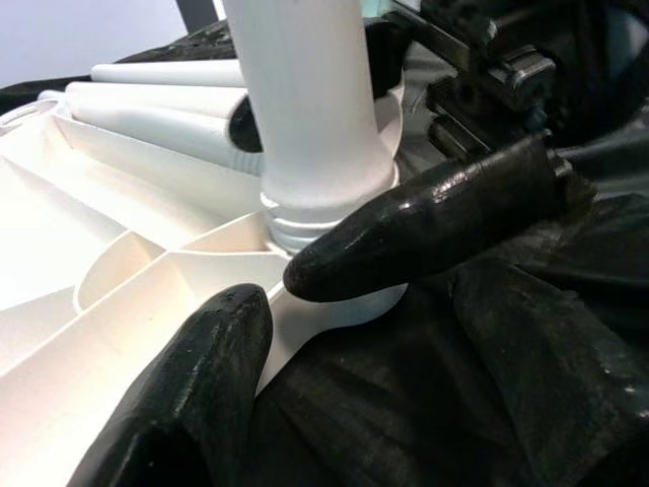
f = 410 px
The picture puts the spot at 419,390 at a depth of 115 mm.
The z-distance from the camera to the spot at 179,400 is 59 mm.
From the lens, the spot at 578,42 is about 101 mm away.
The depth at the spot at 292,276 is 98 mm.
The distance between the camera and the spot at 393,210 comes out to 89 mm.
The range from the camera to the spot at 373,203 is 94 mm.
